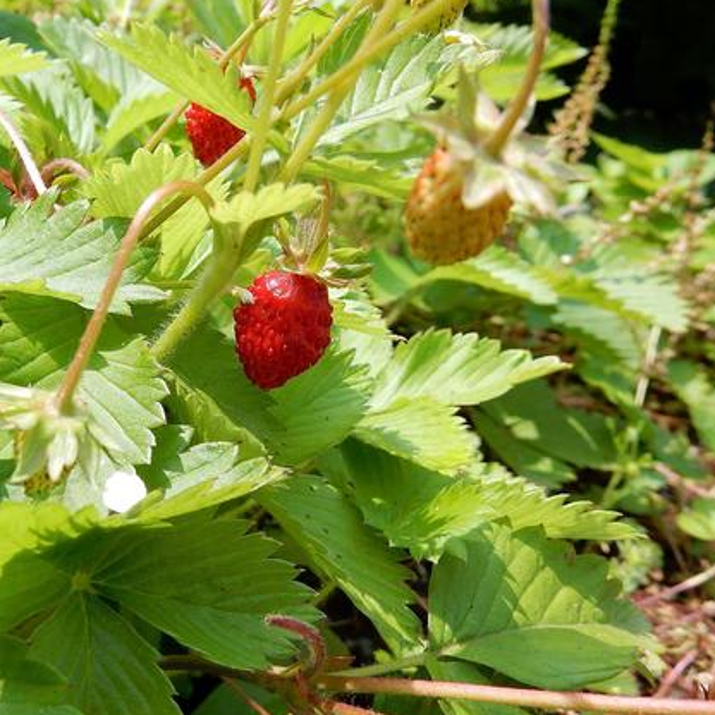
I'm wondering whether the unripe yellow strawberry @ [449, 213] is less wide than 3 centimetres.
Yes
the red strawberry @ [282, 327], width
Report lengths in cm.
Around 1.3 centimetres, I'd say.
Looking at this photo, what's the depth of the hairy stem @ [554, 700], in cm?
21.2 centimetres from the camera.
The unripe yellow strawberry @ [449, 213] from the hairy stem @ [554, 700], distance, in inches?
It's about 2.9 inches.
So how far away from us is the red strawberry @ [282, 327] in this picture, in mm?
About 203 millimetres from the camera.
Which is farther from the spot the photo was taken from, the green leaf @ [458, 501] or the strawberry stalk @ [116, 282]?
I think the green leaf.
